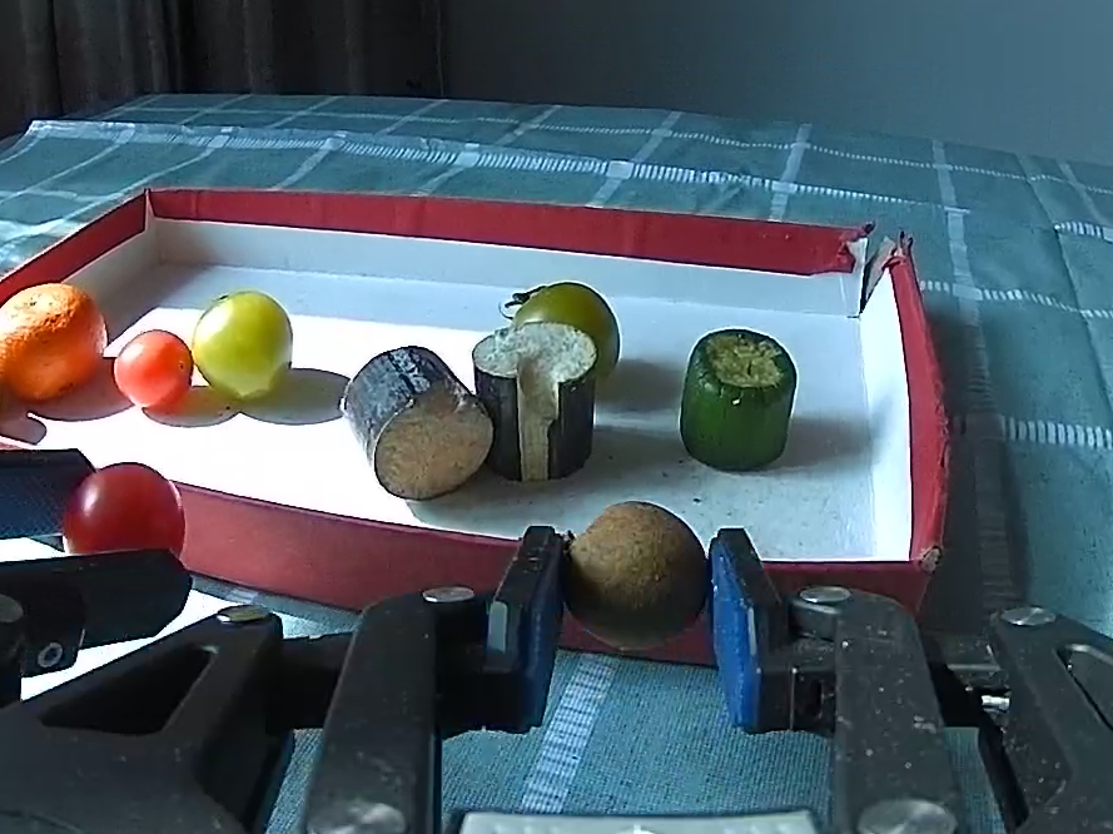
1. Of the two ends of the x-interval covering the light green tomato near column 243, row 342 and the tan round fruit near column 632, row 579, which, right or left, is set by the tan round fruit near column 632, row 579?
Right.
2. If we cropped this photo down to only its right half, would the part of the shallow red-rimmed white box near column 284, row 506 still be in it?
No.
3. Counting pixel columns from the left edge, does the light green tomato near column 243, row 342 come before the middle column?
Yes.
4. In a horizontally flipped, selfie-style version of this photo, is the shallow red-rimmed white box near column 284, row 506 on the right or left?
Right.
